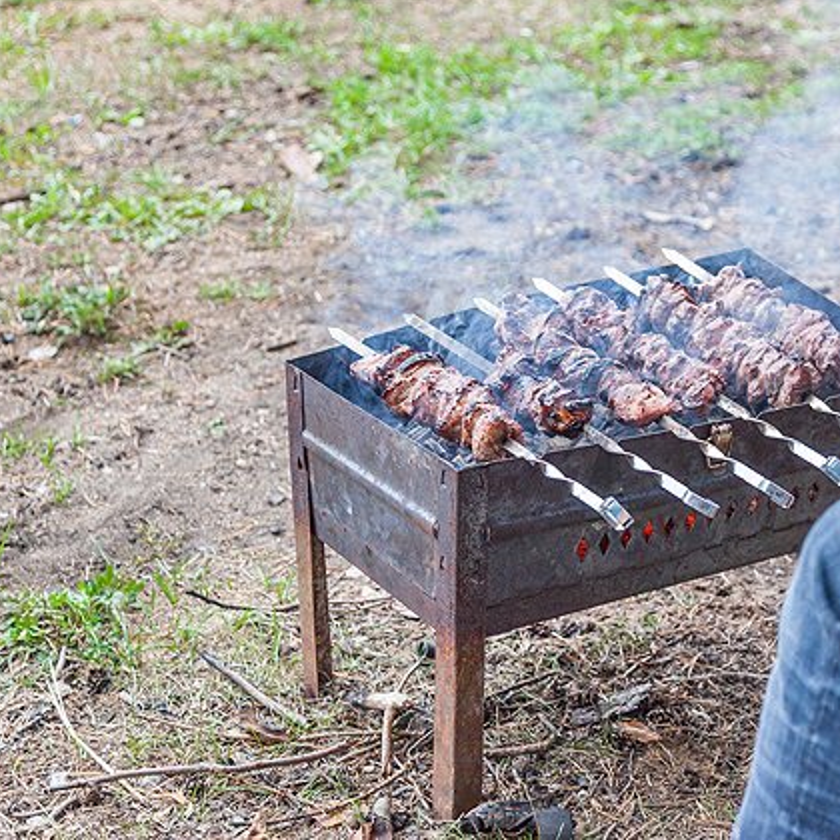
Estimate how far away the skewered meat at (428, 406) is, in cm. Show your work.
Opposite edges: (365, 356), (518, 441)
Actual span ≈ 39.4 cm
Apparent span = √((518 - 365)² + (441 - 356)²) = 175 px
Focal length ≈ 1510 px
Depth = focal length × actual span / apparent span = 1510 × 39.4 / 175 = 340.0 cm
